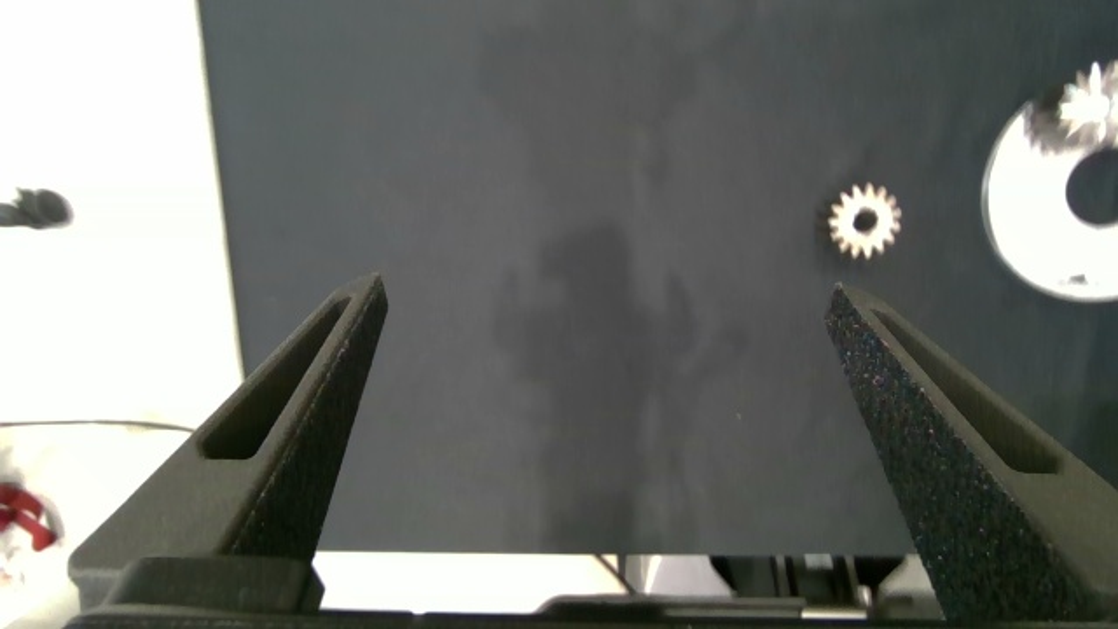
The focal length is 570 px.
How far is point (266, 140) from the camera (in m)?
0.383
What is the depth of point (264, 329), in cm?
40.4
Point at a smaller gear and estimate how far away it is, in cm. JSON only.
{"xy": [863, 221], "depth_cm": 35.3}
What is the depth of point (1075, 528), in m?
0.068
